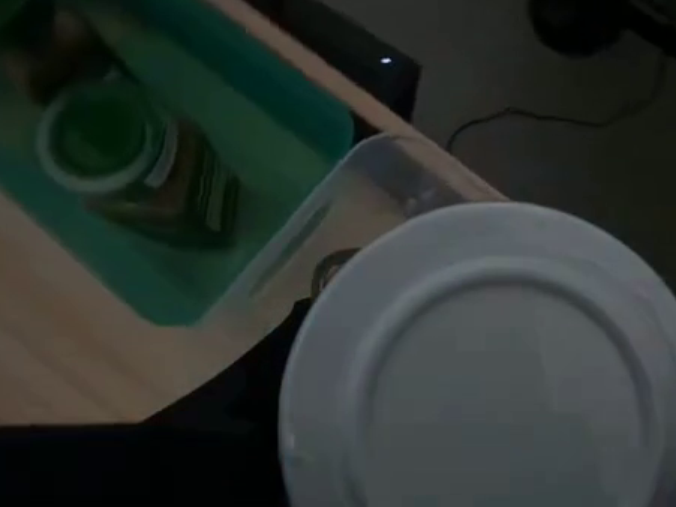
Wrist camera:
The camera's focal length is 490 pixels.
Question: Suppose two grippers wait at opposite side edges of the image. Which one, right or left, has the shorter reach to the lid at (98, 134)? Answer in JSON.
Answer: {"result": "left"}

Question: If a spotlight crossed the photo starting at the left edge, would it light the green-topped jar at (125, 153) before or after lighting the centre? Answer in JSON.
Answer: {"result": "before"}

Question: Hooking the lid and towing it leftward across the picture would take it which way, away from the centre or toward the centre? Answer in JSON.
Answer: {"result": "away from the centre"}

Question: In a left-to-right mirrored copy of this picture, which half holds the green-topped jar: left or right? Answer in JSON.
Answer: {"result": "right"}

